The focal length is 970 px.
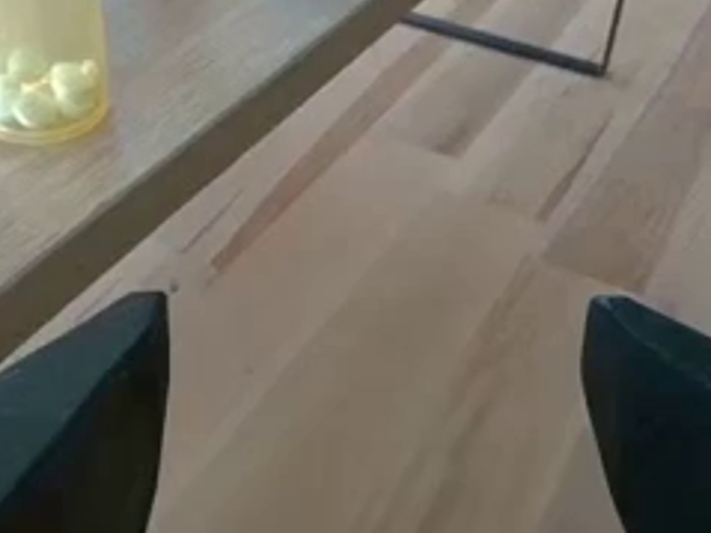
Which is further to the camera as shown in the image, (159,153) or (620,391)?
(159,153)

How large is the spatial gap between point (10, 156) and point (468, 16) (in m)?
0.406

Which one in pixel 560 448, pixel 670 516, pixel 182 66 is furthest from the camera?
pixel 560 448

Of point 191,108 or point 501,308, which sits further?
point 501,308

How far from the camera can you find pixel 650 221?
38.9cm

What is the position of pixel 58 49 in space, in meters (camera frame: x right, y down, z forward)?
(-0.047, -0.034, 0.148)

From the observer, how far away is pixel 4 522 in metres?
0.061

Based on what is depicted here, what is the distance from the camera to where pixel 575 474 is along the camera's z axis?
29.5cm

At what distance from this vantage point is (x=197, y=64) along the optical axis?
0.579 feet

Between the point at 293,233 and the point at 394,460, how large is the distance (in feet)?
0.362

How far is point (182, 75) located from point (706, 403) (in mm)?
117

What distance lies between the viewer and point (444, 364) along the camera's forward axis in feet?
1.067

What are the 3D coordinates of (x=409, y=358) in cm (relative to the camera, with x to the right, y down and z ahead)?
(1.7, 3.0, 32.7)

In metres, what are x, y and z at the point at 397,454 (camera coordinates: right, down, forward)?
(0.012, 0.056, 0.297)

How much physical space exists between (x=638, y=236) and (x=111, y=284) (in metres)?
0.202

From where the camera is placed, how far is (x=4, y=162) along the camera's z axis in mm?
149

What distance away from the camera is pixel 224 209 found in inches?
15.01

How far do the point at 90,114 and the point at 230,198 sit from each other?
23.0 centimetres

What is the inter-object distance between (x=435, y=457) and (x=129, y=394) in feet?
0.719

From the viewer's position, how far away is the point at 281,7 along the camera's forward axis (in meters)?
0.196

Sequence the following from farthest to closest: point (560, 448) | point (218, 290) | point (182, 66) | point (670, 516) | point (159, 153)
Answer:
point (218, 290)
point (560, 448)
point (182, 66)
point (159, 153)
point (670, 516)

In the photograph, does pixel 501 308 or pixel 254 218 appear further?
pixel 254 218

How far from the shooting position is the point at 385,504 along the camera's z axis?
0.283m
